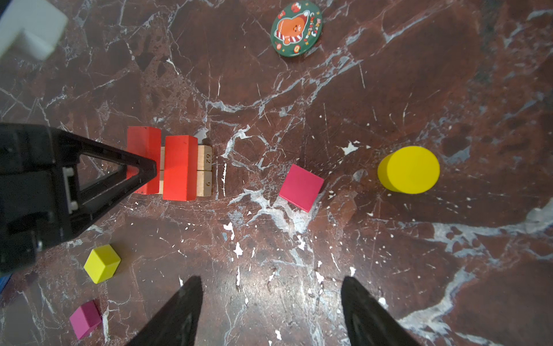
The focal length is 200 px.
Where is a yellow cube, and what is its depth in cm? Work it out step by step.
Position in the image: (104, 260)
Edges: (91, 251), (112, 276)
Size in pixels = √((112 − 91)² + (276 − 251)²) = 33 px
Real size ≈ 3.9 cm
Distance = focal length × real size ÷ size in pixels = 200 × 3.9 ÷ 33 = 23.6 cm
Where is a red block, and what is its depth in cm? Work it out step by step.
Position in the image: (181, 146)
Edges: (164, 167), (196, 168)
Size in pixels = √((196 − 164)² + (168 − 167)²) = 32 px
Real size ≈ 3.2 cm
Distance = focal length × real size ÷ size in pixels = 200 × 3.2 ÷ 32 = 20.0 cm
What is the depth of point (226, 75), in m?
0.21
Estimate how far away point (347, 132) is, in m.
0.17
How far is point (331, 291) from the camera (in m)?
0.17
